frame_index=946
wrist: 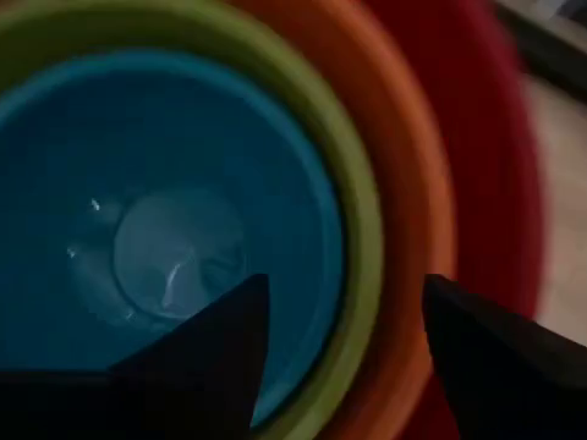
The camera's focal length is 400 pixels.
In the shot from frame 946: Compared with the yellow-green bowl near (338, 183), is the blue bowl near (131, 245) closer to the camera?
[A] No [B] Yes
A
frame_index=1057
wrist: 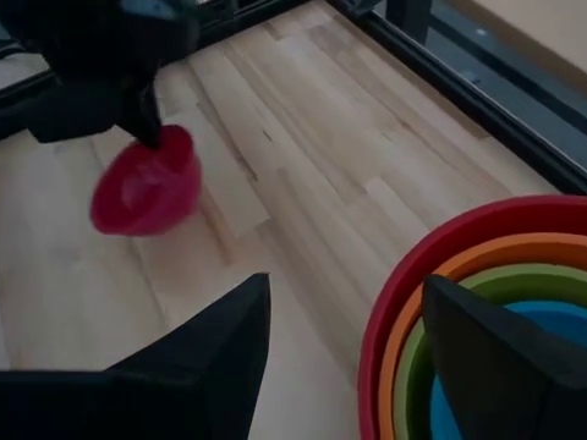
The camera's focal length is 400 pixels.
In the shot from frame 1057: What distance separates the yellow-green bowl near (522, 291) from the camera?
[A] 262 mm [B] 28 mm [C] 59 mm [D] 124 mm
A
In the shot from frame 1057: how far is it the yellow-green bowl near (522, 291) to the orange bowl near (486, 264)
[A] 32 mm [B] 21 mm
A
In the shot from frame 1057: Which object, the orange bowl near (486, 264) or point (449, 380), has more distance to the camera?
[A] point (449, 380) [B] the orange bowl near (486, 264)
B
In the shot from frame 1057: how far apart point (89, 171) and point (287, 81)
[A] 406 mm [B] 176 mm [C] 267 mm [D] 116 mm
C
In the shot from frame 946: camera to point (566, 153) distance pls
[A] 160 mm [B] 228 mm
B
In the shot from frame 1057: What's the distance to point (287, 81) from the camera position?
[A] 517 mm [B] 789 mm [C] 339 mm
A
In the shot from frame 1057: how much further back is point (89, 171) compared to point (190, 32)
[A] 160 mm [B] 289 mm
A
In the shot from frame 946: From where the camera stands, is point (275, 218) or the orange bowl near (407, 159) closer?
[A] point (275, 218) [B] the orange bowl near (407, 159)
B
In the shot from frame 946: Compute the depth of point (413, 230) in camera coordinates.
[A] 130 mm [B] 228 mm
A
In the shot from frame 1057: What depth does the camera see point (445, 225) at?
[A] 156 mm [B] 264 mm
B
